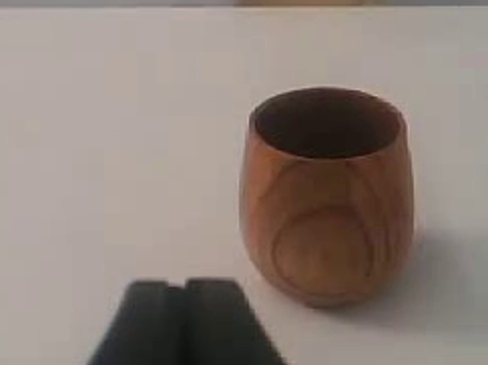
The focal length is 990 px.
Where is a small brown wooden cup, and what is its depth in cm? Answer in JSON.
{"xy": [326, 177], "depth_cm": 39.5}
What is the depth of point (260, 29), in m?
0.731
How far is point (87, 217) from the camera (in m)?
0.501
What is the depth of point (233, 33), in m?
0.724
